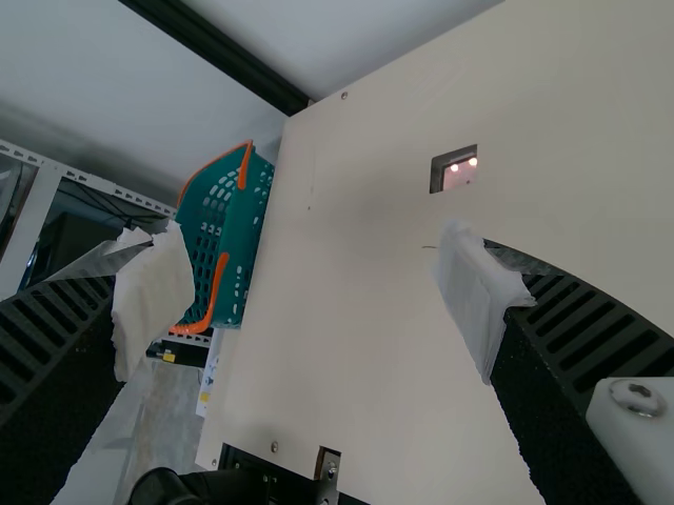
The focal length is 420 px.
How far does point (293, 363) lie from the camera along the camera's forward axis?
1.923 ft

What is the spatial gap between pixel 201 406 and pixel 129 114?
0.847 metres

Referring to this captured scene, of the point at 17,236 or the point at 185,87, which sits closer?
the point at 185,87

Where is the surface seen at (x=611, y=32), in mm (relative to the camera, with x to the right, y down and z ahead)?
(267, -215, 399)

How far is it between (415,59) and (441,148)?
176 millimetres

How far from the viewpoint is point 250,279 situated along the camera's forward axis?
0.738 meters

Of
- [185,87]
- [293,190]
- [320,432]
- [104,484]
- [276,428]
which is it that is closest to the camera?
[320,432]

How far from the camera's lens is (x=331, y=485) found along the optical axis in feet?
1.563

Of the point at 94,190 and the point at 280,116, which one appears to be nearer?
the point at 280,116

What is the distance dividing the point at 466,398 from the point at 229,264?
18.17 inches

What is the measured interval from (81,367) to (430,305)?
407 millimetres

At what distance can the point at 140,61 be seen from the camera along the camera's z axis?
798 millimetres

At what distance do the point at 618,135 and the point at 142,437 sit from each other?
9.303ft

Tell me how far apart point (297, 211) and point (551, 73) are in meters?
0.409

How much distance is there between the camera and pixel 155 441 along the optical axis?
2351 mm

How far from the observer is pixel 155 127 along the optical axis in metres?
1.018

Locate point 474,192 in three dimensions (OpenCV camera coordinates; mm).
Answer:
(151, -66, 456)

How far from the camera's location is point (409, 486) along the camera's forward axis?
1.341ft

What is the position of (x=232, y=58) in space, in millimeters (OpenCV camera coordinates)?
(-181, -332, 703)

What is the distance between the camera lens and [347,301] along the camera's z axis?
0.546 m

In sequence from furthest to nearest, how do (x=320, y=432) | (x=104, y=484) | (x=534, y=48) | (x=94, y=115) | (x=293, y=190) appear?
1. (x=104, y=484)
2. (x=94, y=115)
3. (x=293, y=190)
4. (x=320, y=432)
5. (x=534, y=48)

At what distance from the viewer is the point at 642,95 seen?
1.185 ft
